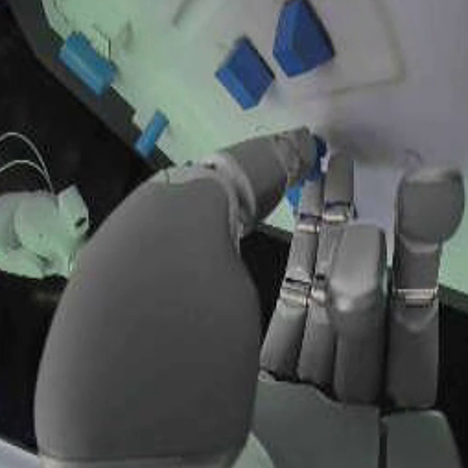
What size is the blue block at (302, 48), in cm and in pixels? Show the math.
Actual span: about 2.1 cm
Opposite edges: (282, 14), (314, 67)
Apparent span = sqrt((314 - 282)^2 + (67 - 14)^2) = 62 px
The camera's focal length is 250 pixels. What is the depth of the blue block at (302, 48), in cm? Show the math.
Distance = focal length * actual span / apparent span = 250 * 2.1 / 62 = 8.5 cm
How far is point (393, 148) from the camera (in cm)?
11.4
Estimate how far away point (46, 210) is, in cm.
33.1
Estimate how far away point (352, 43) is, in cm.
8.3
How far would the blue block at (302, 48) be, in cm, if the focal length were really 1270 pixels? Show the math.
Distance = focal length * actual span / apparent span = 1270 * 2.1 / 62 = 43.0 cm
